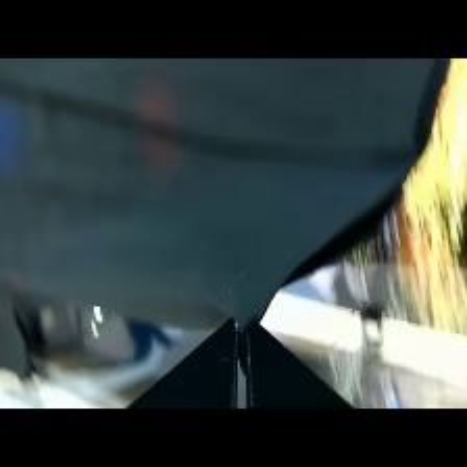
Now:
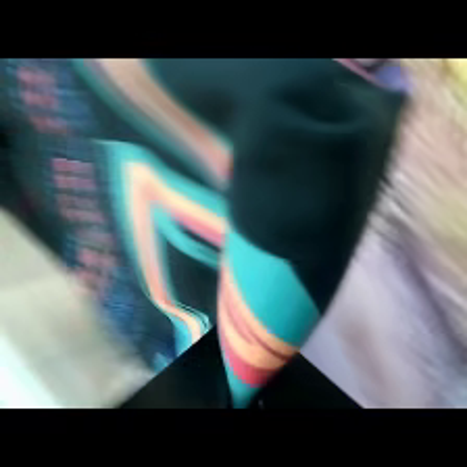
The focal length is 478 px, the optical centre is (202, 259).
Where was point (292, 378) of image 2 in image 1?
on the gripper
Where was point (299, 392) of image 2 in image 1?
on the gripper
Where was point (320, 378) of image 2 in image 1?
on the gripper
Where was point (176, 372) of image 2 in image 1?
on the gripper
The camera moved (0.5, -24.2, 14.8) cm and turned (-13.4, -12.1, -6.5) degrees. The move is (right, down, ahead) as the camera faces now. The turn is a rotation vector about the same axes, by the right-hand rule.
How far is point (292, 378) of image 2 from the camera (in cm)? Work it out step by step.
Same point in image 1: it moves with the camera, so can't triangulate
Depth: about 11.6 cm
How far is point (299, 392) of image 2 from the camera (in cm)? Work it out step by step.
Same point in image 1: it moves with the camera, so can't triangulate
Depth: about 11.0 cm
